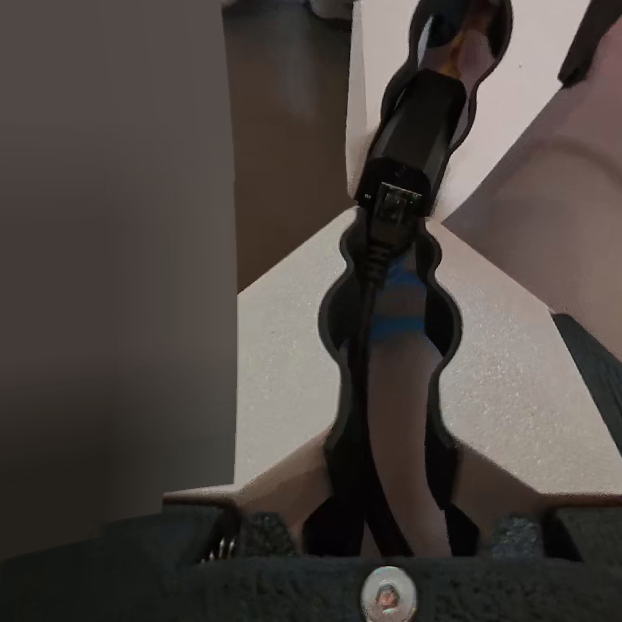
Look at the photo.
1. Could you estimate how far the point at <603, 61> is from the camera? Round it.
24 cm
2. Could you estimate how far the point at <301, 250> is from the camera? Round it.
12 cm
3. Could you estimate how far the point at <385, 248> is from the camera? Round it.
14 cm
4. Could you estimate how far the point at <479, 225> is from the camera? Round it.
21 cm
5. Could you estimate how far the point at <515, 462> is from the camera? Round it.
7 cm
